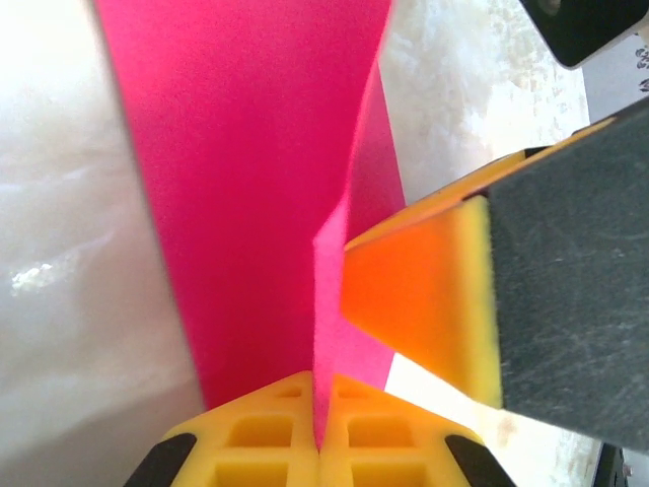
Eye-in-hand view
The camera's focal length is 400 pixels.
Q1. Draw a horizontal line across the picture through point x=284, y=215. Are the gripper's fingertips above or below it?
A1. below

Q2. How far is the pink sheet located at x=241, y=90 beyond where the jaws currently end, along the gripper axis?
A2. approximately 3.4 centimetres

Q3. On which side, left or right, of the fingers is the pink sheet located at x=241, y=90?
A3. left

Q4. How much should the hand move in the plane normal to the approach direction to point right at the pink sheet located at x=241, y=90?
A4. left by 1.9 centimetres and up by 6.4 centimetres

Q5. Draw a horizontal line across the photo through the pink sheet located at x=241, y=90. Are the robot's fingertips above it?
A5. no

